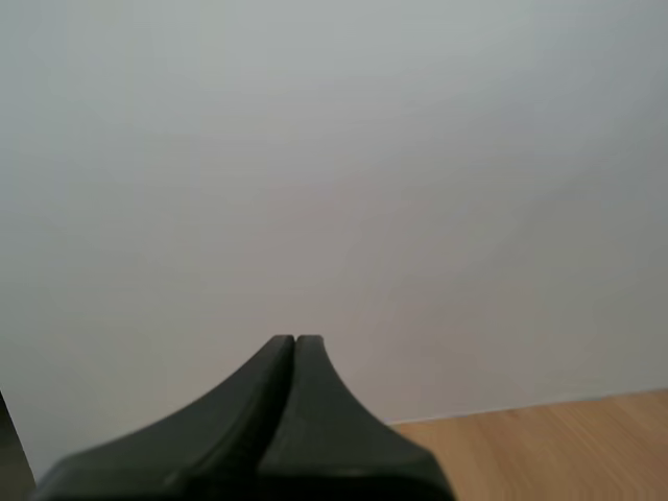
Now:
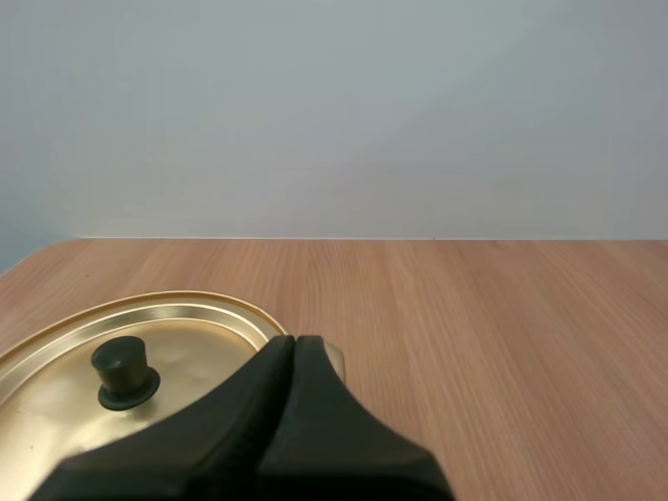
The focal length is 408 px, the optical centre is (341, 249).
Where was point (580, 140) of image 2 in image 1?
[565, 313]
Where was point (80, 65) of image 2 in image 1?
[144, 312]
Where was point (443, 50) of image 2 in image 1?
[430, 264]
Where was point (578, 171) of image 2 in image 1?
[572, 339]
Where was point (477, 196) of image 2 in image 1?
[486, 372]
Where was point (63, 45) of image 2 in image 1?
[131, 300]
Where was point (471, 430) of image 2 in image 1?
out of view
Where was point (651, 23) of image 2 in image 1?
[592, 222]
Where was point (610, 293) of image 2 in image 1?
[633, 464]
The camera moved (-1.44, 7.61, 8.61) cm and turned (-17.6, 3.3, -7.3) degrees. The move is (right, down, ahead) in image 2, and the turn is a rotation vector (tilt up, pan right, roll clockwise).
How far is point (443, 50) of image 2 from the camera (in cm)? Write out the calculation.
Match in image 1: (430, 264)
Lens distortion: small
Corrected for the turn = (430, 264) rotated by (17.6, -3.3, 7.3) degrees = (413, 147)
Shift in y = 147 - 50 = 97 px
Pixels from centre = 147 - 249 = -102 px
Depth = (focal length * move down - pixels from centre * move ahead) / shift = (408 * 7.61 - (-102) * 8.61) / 97 = (3104.88 - (-878.22)) / 97 = 3983.1 / 97 = 41.1 cm
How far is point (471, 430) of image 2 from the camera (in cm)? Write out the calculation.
Match in image 1: out of view, so can't triangulate
Estimated depth: about 26.6 cm
